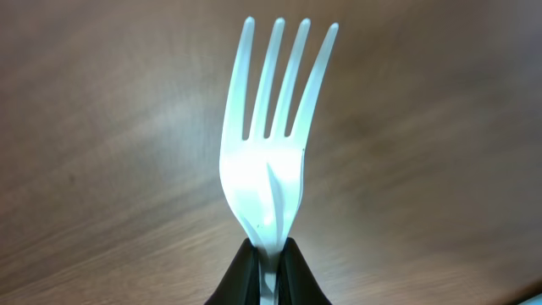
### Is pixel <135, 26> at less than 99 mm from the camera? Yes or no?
no

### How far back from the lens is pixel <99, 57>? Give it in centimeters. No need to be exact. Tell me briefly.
The camera sees pixel <99, 57> at a depth of 18 cm.

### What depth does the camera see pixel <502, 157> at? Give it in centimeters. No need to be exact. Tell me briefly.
From the lens, pixel <502, 157> is about 16 cm away.

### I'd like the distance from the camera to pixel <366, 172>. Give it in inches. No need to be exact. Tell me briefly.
Looking through the camera, pixel <366, 172> is about 7 in away.

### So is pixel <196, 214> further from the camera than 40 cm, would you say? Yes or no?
no

